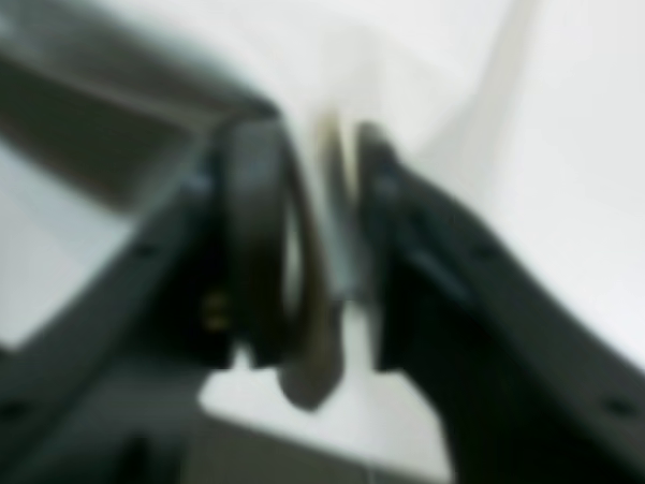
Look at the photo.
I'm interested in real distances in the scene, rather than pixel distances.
- Report the point-to-point distance between pixel 644,78 and pixel 596,146. Reply in plain English.
- About 26mm apart.
- How far into the scene is pixel 644,279, counting from the camera? Reply in plain English.
- 187mm, roughly.
- how far behind pixel 591,421, depth-wise, is pixel 610,297? Reply in plain English.
- Around 131mm, I think.
- Estimate depth: pixel 613,104. Reply in plain English.
- 182mm, roughly.
- Find the depth of pixel 644,78. Reply in plain English.
- Around 182mm.
- How far does pixel 596,146 lie from the point of view of this shot? Reply in plain English.
- It's about 183mm away.
